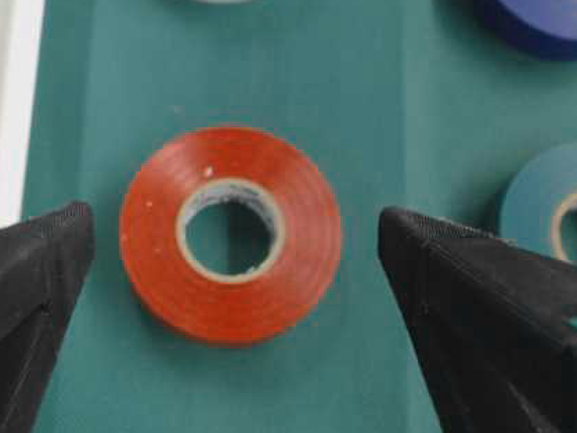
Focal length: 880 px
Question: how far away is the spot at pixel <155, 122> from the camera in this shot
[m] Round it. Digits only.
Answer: 0.32

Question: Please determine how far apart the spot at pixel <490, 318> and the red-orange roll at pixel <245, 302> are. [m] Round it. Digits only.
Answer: 0.18

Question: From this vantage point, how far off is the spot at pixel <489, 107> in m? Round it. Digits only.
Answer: 0.34

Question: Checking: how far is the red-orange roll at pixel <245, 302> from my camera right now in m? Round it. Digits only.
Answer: 0.29

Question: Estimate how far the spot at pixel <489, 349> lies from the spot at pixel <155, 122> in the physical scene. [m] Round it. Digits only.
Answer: 0.22

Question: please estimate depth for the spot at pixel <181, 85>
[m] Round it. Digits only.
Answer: 0.33

